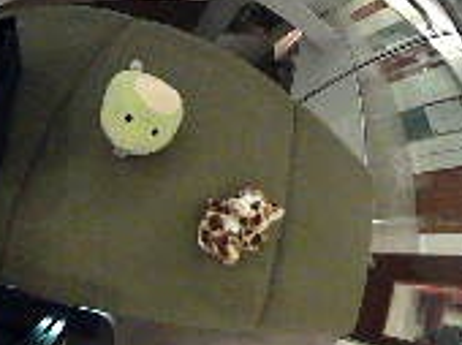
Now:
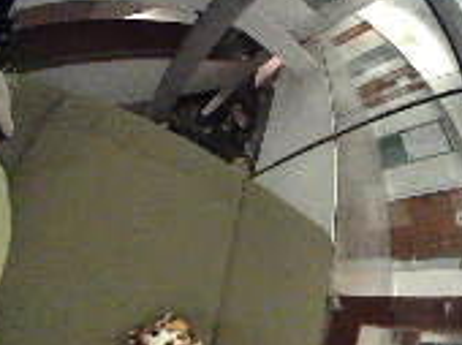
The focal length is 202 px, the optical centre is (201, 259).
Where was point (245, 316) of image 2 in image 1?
[308, 218]
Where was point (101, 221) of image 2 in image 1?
hidden
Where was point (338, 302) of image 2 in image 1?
[371, 260]
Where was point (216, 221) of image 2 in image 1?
[276, 124]
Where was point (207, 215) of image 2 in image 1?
[269, 118]
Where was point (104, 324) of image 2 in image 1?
[180, 192]
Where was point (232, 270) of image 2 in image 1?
[294, 169]
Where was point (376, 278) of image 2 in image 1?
[405, 236]
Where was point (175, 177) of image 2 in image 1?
[238, 83]
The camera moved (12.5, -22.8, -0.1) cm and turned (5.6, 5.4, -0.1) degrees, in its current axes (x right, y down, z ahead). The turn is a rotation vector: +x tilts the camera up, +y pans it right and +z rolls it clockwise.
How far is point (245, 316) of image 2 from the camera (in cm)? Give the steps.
Match in image 1: (308, 218)
Lens distortion: too large to triangulate
Depth ≈ 56.6 cm
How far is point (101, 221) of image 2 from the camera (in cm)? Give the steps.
Match in image 1: hidden, so can't triangulate
Depth ≈ 39.7 cm
